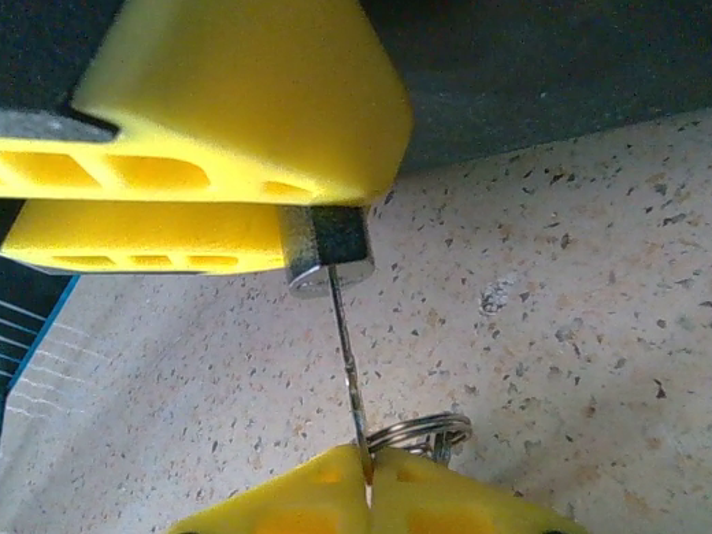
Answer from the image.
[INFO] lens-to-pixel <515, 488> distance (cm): 10.0
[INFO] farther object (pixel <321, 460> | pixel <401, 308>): pixel <401, 308>
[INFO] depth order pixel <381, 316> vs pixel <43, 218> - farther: pixel <381, 316>
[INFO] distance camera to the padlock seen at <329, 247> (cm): 7.1
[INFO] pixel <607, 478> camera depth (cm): 8.9
